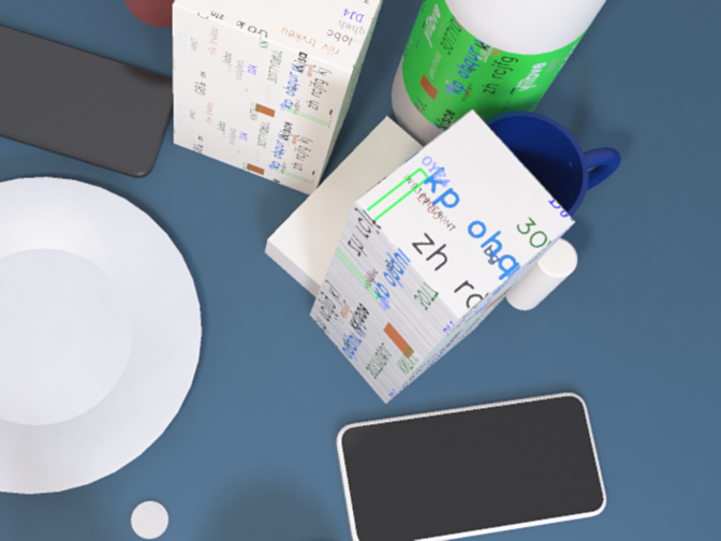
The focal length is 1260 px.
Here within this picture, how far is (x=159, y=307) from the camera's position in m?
0.739

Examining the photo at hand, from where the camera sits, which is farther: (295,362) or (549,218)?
(295,362)

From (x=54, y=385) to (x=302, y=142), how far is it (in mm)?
202

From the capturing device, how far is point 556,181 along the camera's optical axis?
2.469 feet

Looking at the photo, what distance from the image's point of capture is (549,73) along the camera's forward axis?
69.7 centimetres

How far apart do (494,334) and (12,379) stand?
290 millimetres

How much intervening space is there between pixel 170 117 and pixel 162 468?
21.7 cm

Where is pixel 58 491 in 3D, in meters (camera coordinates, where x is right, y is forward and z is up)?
(-0.169, 0.696, -0.123)

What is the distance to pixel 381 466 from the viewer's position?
73.4 centimetres

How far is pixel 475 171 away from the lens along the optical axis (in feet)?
1.895

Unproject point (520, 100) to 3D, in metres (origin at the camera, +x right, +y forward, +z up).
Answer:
(0.091, 0.719, 0.097)

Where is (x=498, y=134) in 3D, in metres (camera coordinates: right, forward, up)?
(0.080, 0.736, 0.079)

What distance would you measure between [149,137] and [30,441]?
0.198 meters

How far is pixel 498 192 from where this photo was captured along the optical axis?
57.6 centimetres

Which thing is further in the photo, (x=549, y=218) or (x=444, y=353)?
(x=444, y=353)

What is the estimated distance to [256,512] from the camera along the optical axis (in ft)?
2.376

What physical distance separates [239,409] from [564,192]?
9.04 inches

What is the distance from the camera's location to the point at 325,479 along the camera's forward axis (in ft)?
2.412

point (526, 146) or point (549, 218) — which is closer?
point (549, 218)

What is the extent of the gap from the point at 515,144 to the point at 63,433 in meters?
0.314

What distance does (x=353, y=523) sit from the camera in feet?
2.370
